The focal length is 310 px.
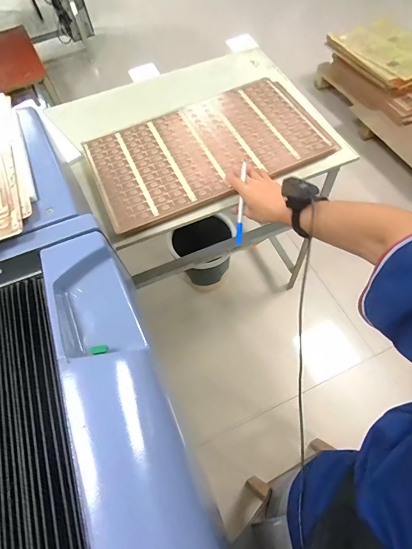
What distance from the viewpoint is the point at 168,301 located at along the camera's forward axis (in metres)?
1.20

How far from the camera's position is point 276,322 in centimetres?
133.9

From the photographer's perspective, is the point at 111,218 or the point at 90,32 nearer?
the point at 111,218

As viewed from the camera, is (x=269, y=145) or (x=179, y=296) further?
(x=179, y=296)

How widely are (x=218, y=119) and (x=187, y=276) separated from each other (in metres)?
0.66

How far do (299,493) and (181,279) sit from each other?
36.14 inches

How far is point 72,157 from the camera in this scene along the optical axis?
2.568 ft

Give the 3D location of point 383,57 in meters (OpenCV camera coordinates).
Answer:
(0.932, -1.138, 1.646)

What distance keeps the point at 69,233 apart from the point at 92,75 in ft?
8.57

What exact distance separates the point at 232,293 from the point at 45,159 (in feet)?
3.23

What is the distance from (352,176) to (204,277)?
0.86 meters

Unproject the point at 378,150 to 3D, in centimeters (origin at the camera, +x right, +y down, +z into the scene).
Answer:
(87.0, -62.4, 158.1)

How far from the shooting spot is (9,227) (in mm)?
377

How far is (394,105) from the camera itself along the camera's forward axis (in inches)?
60.22

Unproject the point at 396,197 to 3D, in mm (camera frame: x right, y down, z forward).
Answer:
(898, -365, 1482)

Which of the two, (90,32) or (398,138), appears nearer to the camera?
(398,138)

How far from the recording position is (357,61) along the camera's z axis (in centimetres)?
155.2

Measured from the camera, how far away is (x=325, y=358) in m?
1.30

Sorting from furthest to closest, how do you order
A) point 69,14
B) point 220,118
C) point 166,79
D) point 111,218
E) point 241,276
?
point 69,14, point 241,276, point 166,79, point 220,118, point 111,218

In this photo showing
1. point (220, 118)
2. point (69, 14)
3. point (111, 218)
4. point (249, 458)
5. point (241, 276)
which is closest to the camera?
point (111, 218)

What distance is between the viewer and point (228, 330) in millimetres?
1273

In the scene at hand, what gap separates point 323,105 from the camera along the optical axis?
1.83m

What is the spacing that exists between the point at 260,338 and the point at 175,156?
0.84 metres
